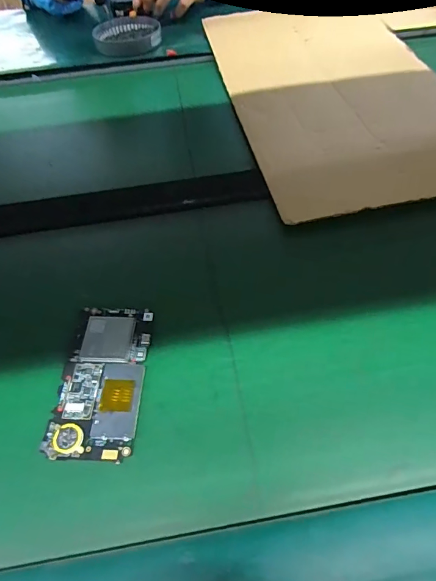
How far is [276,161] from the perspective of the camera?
436mm

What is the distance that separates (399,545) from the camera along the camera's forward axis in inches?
8.91

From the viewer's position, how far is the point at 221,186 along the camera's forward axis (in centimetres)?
41.9

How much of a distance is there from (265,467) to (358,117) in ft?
1.447

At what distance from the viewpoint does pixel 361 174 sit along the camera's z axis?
416 millimetres

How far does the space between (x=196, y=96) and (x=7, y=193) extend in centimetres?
29.9

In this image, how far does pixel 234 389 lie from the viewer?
0.293 meters

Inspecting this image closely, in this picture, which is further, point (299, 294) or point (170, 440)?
point (299, 294)

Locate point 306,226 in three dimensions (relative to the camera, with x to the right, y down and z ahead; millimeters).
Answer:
(92, -67, 391)

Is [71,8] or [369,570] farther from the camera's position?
[71,8]

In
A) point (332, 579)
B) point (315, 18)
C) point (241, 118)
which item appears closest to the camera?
point (332, 579)

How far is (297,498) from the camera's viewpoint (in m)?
0.246

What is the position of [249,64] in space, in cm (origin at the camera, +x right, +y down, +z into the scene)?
(4.9, -34.9, 57.8)

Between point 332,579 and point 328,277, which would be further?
point 328,277

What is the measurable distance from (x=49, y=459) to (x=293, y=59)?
62.5 centimetres

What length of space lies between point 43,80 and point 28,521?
615mm

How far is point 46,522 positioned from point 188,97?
20.91 inches

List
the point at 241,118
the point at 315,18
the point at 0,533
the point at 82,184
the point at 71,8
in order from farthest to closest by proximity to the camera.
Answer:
the point at 71,8, the point at 315,18, the point at 82,184, the point at 241,118, the point at 0,533

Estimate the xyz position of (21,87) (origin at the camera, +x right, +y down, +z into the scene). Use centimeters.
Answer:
(-30.5, -31.6, 58.1)

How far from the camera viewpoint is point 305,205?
0.398 meters

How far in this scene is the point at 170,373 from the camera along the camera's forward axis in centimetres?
29.9

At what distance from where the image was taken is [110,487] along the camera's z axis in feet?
0.837

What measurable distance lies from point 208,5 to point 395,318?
690mm
